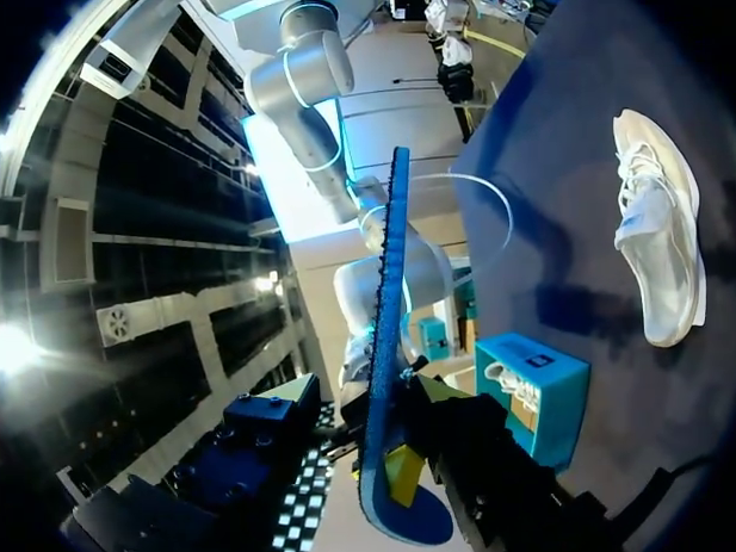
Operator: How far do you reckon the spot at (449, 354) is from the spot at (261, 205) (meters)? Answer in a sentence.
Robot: The straight-line distance between the spot at (449, 354) and the spot at (261, 205) is 6.13 metres.
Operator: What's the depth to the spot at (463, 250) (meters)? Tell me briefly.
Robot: The depth at the spot at (463, 250) is 2.24 metres.
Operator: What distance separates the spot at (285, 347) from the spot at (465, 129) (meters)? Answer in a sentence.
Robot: The distance of the spot at (285, 347) from the spot at (465, 129) is about 6.24 metres.
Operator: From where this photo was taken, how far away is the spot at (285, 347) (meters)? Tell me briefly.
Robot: The depth at the spot at (285, 347) is 6.27 metres.
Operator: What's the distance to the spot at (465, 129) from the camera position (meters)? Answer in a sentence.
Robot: As far as I can tell, the spot at (465, 129) is 2.00 metres from the camera.
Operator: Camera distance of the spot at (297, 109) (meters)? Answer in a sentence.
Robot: Seen from the camera, the spot at (297, 109) lies at a depth of 0.35 metres.
